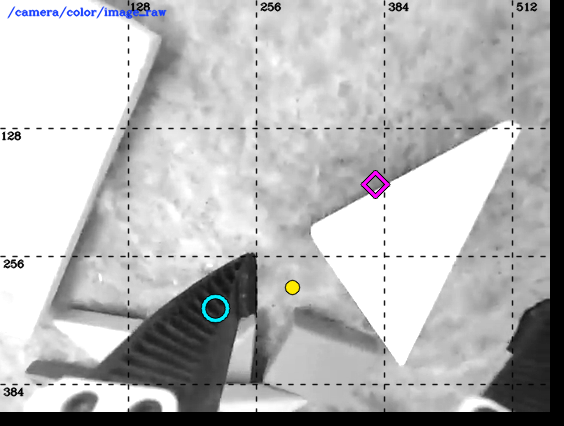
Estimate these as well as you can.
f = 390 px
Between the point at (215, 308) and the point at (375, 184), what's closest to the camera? The point at (215, 308), by the look of it.
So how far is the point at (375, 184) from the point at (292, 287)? Around 5.2 cm, point to point.
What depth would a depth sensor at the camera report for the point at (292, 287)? Estimated at 15.1 cm.
